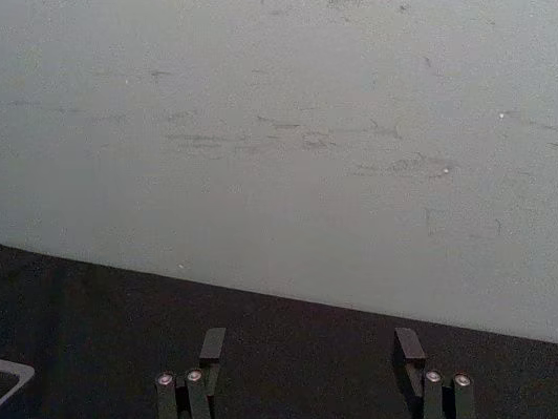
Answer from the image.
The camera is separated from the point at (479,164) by 35.5 cm.
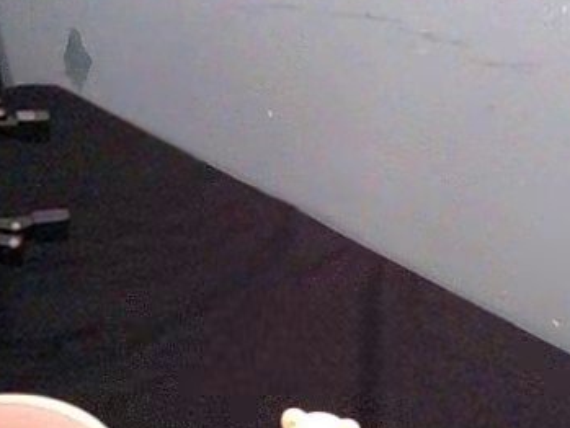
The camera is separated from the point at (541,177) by 40.4 cm.
